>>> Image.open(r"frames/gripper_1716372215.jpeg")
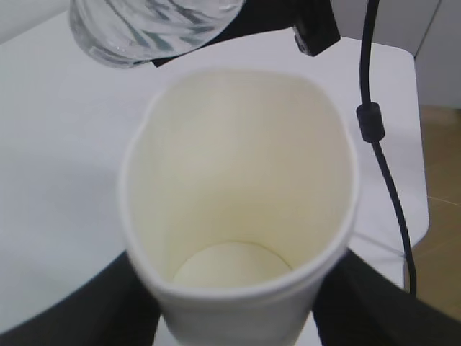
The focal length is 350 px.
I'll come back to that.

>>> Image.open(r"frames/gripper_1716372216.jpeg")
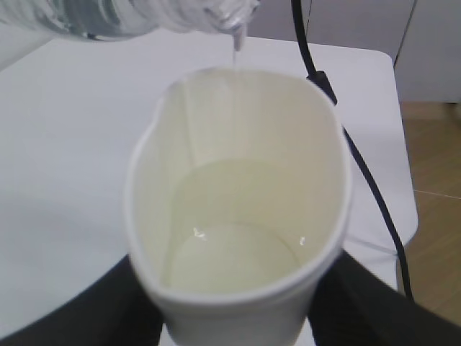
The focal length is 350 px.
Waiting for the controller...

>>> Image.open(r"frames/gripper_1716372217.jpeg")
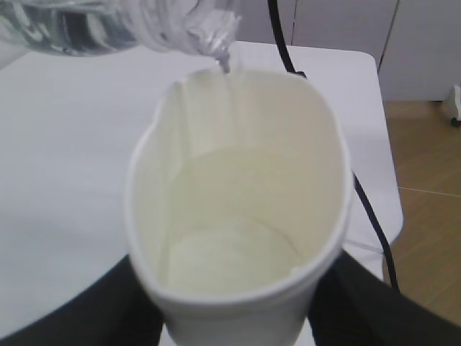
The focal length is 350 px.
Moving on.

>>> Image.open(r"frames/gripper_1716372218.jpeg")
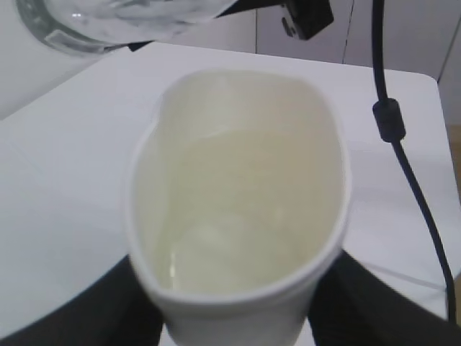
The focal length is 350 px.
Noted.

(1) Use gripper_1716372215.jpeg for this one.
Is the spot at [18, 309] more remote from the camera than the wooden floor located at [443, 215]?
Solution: no
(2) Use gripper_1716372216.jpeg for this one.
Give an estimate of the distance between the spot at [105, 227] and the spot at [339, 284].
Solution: 0.275 m
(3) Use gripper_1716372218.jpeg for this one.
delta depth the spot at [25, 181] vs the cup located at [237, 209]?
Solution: 0.251 m
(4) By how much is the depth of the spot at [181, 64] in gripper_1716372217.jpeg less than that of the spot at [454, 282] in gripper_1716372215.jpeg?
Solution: 0.410 m
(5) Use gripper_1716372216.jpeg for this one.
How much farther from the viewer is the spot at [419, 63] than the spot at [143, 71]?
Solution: 0.941 m
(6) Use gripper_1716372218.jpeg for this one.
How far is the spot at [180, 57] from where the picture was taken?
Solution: 0.691 m
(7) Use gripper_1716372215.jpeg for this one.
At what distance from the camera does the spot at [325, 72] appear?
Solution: 0.527 m
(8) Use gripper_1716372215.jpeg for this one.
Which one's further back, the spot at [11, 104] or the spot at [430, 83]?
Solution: the spot at [430, 83]
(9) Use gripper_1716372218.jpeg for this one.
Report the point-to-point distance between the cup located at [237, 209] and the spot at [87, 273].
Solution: 0.211 m
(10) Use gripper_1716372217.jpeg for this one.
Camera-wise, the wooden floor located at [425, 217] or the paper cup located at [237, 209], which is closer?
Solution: the paper cup
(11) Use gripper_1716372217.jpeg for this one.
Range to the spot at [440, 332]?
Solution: 0.063 m
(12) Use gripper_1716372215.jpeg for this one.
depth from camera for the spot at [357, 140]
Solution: 0.409 m
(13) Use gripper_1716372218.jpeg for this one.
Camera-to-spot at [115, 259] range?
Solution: 0.313 m
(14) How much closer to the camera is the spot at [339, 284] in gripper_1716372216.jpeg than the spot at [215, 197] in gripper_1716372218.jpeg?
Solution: 0.062 m
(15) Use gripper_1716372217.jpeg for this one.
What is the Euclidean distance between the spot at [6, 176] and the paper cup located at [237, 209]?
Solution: 0.336 m
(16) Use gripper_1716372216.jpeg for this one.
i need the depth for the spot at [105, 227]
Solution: 0.321 m
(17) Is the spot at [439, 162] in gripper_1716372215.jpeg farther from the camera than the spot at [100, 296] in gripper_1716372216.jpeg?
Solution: yes
